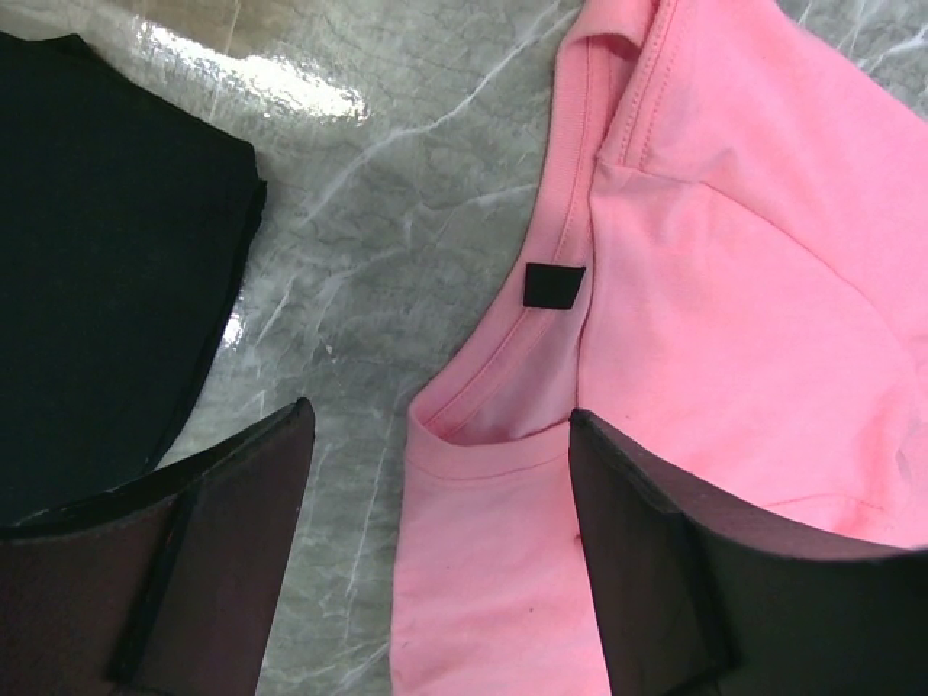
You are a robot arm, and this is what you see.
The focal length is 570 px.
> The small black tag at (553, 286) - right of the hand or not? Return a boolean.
True
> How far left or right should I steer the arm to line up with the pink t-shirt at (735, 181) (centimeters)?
Right by 10.6 centimeters.
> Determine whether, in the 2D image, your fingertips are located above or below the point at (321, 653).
Above.
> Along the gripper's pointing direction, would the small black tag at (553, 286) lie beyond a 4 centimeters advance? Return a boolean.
True
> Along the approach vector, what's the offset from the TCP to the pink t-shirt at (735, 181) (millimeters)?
~102 millimeters.
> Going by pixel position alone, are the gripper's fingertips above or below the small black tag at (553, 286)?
Below.
